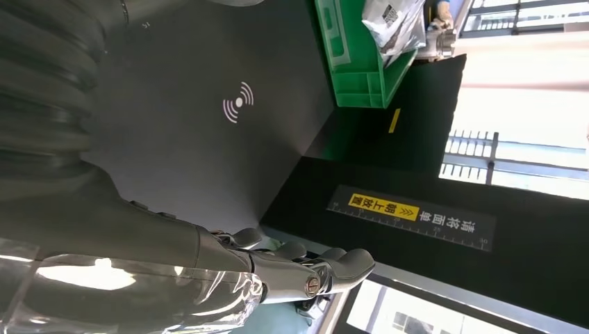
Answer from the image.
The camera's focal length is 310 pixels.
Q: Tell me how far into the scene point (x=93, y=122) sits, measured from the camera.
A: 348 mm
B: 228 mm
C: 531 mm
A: B
